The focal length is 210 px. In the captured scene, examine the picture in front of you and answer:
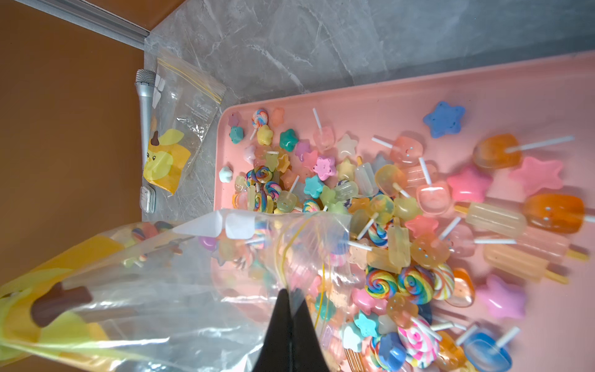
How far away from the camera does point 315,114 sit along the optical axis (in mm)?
220

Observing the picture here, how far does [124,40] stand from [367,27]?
0.680 m

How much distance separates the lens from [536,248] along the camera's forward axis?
0.127 m

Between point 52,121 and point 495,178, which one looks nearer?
point 495,178

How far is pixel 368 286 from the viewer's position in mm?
175

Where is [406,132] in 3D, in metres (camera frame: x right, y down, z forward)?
(0.096, -0.038, 0.173)

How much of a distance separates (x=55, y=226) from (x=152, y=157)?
38.8 cm

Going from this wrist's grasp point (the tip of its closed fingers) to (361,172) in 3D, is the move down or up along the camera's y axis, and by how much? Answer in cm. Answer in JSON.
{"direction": "up", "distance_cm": 5.8}

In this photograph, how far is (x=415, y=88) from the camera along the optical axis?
165mm

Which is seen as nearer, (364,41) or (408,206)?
(408,206)

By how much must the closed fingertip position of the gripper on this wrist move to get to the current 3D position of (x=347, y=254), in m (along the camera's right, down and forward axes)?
(0.048, 0.008, 0.084)

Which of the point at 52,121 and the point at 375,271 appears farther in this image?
the point at 52,121

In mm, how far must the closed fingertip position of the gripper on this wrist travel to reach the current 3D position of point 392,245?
108

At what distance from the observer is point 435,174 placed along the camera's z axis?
160 millimetres

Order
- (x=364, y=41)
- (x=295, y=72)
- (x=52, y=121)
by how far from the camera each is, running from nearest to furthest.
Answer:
1. (x=364, y=41)
2. (x=295, y=72)
3. (x=52, y=121)

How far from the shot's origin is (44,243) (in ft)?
1.638

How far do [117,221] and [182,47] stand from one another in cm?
48.4

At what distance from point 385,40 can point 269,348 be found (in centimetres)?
22.4

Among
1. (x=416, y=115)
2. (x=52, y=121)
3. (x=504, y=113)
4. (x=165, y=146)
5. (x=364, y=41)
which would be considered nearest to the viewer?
(x=504, y=113)

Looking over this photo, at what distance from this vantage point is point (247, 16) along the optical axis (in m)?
0.300

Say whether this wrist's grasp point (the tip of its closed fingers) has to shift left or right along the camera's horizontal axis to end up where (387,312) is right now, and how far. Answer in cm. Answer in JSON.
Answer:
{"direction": "right", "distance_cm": 7.9}

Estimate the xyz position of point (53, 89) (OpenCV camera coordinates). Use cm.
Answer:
(-54.8, -19.7, 47.9)

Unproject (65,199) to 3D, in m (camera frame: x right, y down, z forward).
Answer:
(-0.557, 0.042, 0.514)

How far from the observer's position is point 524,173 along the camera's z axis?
129 millimetres

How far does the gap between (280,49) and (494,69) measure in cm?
21.2

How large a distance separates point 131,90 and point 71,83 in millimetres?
120

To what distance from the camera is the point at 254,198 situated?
0.838 feet
